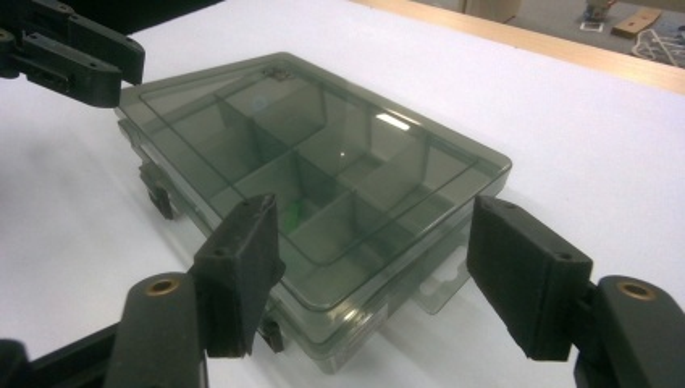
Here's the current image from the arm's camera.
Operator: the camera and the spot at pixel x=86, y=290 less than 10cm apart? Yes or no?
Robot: No
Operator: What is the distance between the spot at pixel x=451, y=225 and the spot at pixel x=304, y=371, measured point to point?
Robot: 96mm
